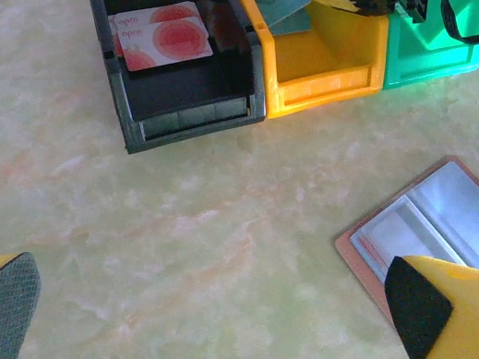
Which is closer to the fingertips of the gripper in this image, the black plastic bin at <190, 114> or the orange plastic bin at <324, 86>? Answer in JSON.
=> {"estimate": "black plastic bin"}
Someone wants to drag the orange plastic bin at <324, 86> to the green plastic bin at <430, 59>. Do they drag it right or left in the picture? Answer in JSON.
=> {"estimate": "right"}
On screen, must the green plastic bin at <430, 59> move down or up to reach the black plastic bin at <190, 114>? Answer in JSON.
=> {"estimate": "down"}
